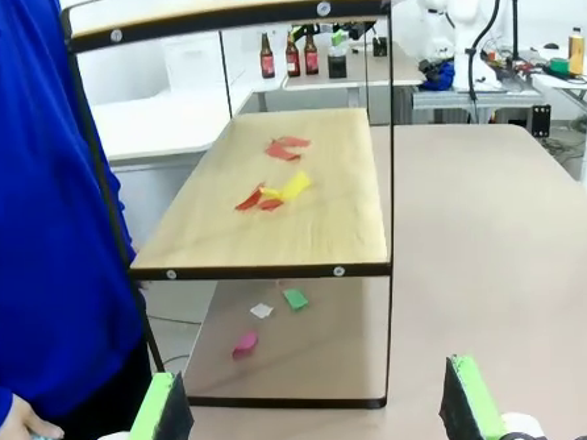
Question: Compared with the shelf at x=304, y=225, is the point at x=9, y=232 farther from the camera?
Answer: yes

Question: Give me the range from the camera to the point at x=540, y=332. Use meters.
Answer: 0.465 meters

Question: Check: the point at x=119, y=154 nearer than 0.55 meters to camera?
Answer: no

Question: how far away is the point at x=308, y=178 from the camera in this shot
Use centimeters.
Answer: 46.5 centimeters

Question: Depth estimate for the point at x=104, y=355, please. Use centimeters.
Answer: 61.9 centimeters

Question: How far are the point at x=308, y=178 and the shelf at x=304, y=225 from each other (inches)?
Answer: 3.5 inches

